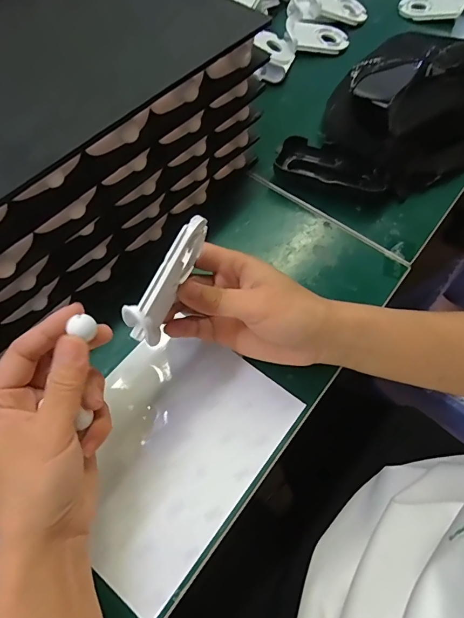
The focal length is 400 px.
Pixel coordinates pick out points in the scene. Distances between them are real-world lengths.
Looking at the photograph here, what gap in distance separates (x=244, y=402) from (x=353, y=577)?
19.2 cm

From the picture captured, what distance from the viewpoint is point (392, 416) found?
0.490 m

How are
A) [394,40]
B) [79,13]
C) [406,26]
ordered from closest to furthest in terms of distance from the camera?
[79,13], [394,40], [406,26]

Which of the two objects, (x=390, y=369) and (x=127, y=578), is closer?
(x=127, y=578)

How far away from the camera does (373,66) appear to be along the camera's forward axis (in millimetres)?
395

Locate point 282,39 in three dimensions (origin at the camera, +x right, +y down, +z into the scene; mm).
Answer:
(67, -353, 523)

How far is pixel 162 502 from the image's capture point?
0.901 feet

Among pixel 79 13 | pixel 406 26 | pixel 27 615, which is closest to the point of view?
pixel 27 615

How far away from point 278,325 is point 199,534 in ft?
0.489

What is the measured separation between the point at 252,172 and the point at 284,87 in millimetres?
153

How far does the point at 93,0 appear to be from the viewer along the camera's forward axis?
0.356 m

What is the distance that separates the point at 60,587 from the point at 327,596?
24.2 cm

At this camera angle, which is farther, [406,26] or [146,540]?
[406,26]

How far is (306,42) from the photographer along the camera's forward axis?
1.727 feet

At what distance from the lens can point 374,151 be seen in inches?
15.22

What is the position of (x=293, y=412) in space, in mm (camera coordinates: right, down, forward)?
(47, 79, 304)

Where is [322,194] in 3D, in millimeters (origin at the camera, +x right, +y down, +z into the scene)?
(92, -117, 409)

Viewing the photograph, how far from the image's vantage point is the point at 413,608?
239 mm

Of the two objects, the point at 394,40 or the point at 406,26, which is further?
the point at 406,26

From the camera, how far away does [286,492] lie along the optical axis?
0.487 metres

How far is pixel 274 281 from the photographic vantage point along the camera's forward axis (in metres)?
0.280

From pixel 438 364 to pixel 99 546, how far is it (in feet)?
0.891

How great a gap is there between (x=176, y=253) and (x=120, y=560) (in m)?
0.200
